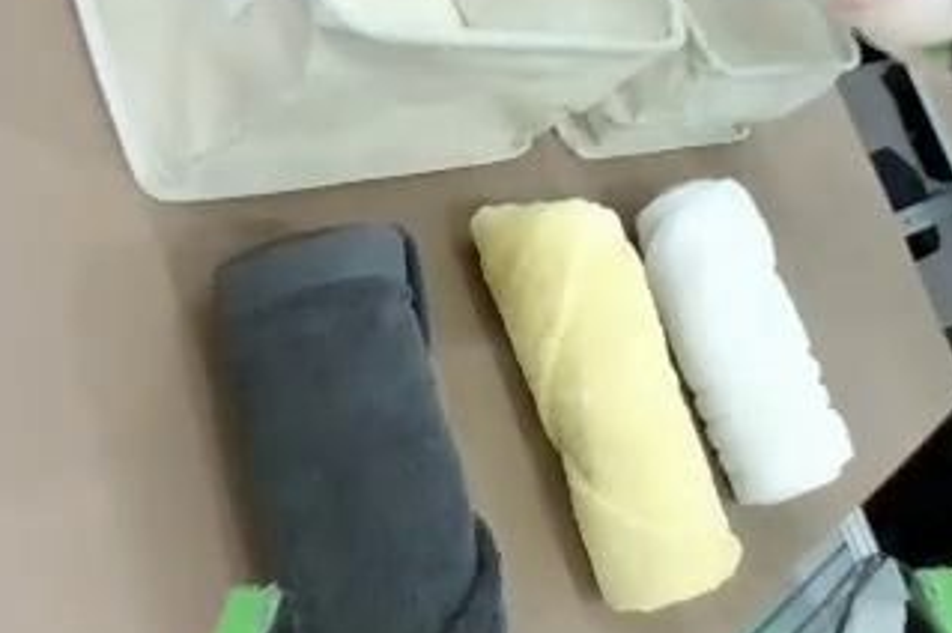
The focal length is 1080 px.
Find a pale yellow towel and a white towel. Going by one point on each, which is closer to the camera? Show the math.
Pale yellow towel: pixel (565, 273), depth ≈ 54.5 cm
White towel: pixel (729, 317), depth ≈ 66.2 cm
Compare the depths: 54.5 < 66.2
Closer: pale yellow towel
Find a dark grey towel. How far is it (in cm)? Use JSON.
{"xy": [371, 535], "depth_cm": 38.2}
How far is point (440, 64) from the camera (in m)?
0.436
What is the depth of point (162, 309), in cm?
42.1
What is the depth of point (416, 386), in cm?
41.6
